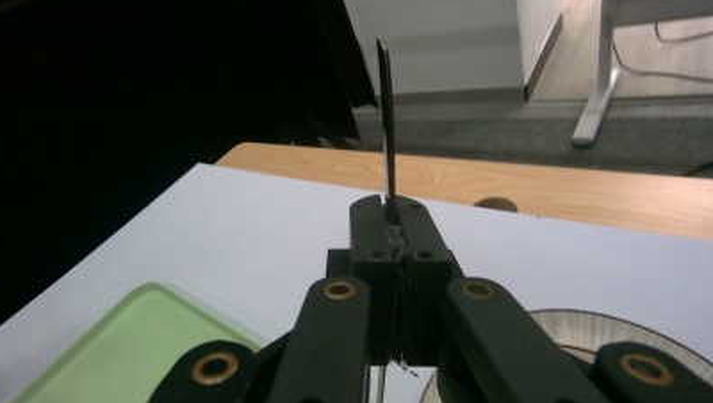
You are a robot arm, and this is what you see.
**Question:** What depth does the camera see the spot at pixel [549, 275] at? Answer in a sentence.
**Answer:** It's roughly 0.32 m from the lens.

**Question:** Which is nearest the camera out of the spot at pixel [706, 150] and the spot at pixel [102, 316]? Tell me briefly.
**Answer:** The spot at pixel [102, 316], by the look of it.

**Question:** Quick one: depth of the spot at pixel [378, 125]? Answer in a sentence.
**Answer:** The camera is 2.01 m from the spot at pixel [378, 125].

